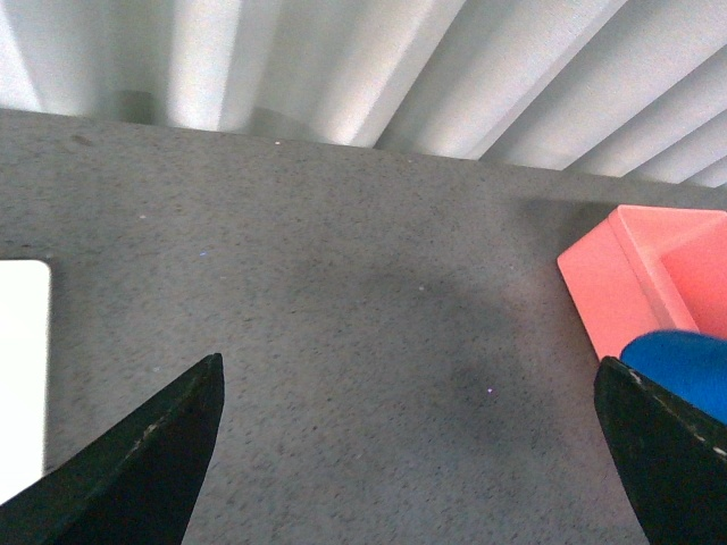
pixel 525,416 z distance from camera = 17.4 inches
pixel 692,421 z distance from camera = 3.0 inches
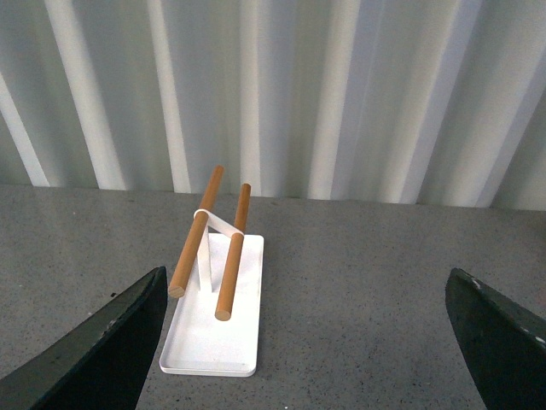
pixel 185,351 z distance from camera = 15.3 inches
pixel 168,89 z distance from camera = 22.7 inches
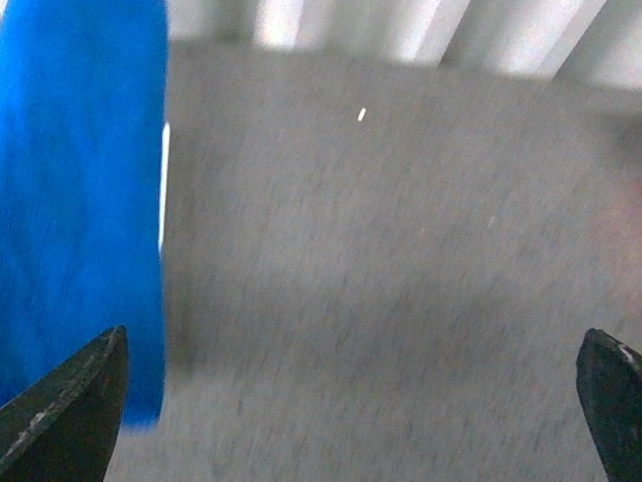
pixel 36,234 z distance from camera = 9.8 inches
pixel 257,395 z distance from camera = 14.6 inches
